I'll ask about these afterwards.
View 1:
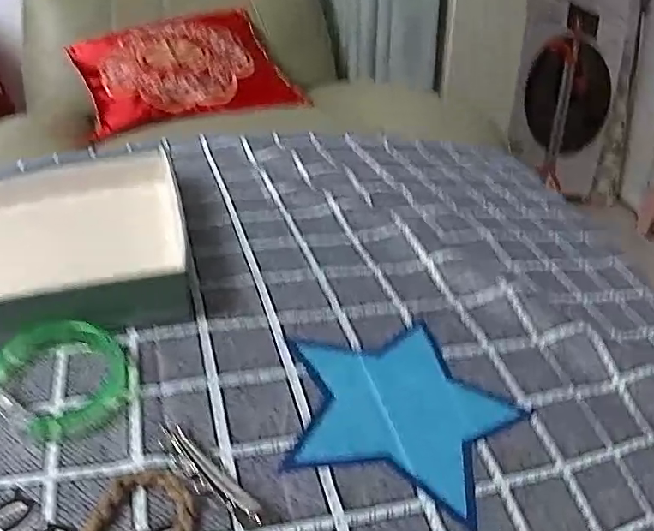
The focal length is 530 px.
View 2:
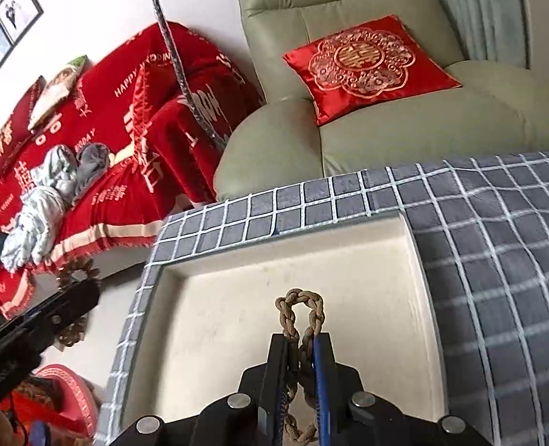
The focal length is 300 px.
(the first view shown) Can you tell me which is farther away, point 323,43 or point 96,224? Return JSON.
{"value": "point 323,43"}

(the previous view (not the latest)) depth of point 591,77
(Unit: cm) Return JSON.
{"value_cm": 179.3}

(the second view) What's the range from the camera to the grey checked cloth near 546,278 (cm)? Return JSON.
{"value_cm": 18.0}

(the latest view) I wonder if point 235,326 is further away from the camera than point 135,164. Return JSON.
{"value": false}

